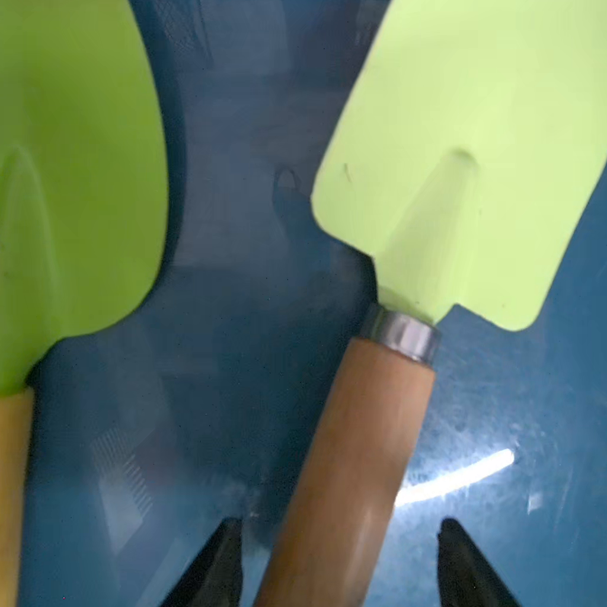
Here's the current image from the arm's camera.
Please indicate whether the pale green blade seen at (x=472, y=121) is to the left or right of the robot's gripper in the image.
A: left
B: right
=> B
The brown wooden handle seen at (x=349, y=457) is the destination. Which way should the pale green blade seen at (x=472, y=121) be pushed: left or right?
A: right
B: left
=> B
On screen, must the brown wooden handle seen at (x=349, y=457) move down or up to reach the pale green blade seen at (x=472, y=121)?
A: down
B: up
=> B
